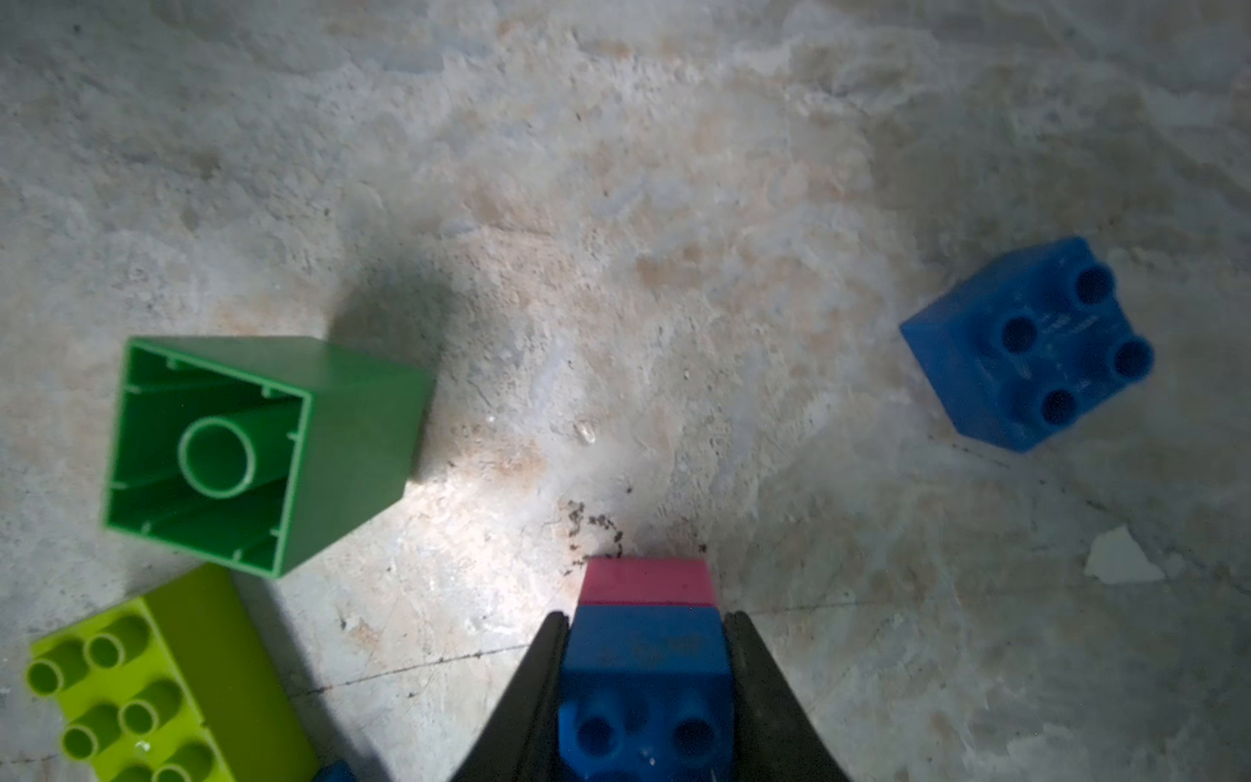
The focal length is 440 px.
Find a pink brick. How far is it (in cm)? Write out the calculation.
Location: (647, 582)
Edges: (584, 580), (712, 582)
Apparent span = √((712 − 584)² + (582 − 580)²) = 128 px
Actual span ≈ 3.0 cm
Depth = focal length × actual span / apparent span = 440 × 3.0 / 128 = 10.3 cm
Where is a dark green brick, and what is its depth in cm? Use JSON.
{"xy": [271, 447], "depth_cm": 7.9}
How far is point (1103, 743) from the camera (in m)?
0.12
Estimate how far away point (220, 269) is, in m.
0.11
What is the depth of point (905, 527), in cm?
11.5
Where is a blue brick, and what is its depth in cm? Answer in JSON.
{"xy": [647, 670], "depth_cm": 7.3}
